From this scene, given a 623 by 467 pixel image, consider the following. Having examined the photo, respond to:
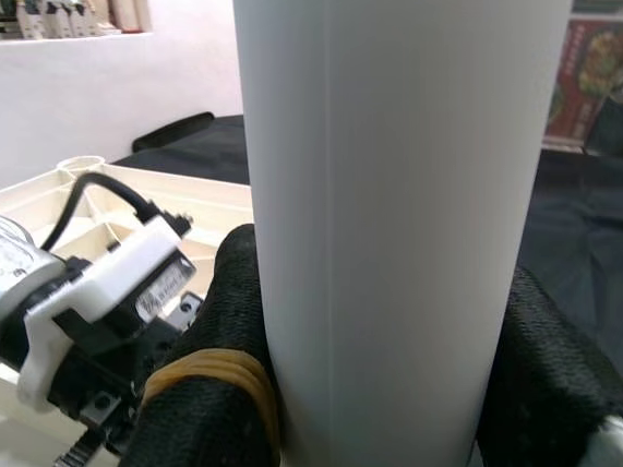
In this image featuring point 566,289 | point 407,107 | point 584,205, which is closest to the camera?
point 407,107

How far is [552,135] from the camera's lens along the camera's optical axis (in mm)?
700

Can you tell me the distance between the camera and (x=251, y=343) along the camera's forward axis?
63mm

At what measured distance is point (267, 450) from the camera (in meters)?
0.062

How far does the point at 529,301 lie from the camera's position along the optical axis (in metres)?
0.066

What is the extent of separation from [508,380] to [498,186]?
2.8cm

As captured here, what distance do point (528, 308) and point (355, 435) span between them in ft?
0.104

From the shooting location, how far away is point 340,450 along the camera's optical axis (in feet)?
0.203

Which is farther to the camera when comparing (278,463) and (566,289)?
(566,289)

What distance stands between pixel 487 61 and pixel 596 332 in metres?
0.370

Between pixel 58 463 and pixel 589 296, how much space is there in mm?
406

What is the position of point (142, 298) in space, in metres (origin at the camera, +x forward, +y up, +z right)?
(0.161, -0.023, -0.061)

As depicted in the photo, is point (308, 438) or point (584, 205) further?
point (584, 205)

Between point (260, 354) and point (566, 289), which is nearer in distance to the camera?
point (260, 354)

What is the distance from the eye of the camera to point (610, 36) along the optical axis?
2.020ft

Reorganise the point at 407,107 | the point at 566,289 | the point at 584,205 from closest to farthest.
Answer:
the point at 407,107 → the point at 566,289 → the point at 584,205

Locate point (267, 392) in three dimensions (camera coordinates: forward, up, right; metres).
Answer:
(0.062, -0.022, -0.006)

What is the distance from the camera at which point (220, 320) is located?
0.211ft

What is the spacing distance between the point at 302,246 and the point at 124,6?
1.242 meters

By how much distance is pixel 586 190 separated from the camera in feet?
2.015

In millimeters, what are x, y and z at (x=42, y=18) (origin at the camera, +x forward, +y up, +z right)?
(999, 485, -605)

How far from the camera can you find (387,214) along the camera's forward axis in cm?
5.6

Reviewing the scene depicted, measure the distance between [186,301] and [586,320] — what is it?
0.319 metres
